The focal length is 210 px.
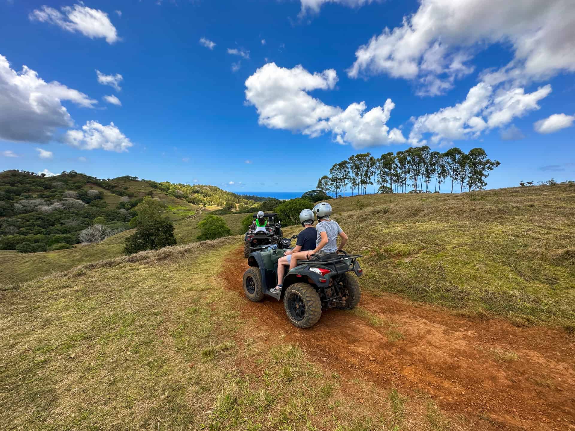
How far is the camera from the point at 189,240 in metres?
50.2

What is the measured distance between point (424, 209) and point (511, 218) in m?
4.75

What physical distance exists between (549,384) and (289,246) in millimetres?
7325

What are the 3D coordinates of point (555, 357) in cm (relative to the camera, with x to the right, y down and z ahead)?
(433, 230, 346)

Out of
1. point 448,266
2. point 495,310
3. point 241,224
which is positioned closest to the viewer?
point 495,310

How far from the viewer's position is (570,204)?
1029cm

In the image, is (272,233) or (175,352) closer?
(175,352)

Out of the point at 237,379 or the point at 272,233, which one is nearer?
the point at 237,379

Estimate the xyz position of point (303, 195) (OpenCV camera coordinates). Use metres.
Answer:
(5.35, -6.68, 72.88)

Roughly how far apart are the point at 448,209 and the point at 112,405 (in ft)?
51.6

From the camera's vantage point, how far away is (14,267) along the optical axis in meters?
35.1

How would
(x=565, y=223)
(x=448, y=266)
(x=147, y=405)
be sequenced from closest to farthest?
(x=147, y=405) → (x=448, y=266) → (x=565, y=223)

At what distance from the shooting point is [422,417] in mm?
2564

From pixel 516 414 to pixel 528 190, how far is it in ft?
72.5

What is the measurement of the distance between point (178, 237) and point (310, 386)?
56.2 metres

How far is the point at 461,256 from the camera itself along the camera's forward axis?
6.96m

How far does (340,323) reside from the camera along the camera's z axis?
4.70 metres

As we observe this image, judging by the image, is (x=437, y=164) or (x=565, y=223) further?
(x=437, y=164)

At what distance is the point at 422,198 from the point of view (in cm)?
2738

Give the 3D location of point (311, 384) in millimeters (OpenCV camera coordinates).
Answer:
(350, 2462, 3111)

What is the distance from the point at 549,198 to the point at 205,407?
1902 cm

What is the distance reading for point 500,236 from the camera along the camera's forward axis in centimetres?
766

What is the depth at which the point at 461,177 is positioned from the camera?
6222 cm
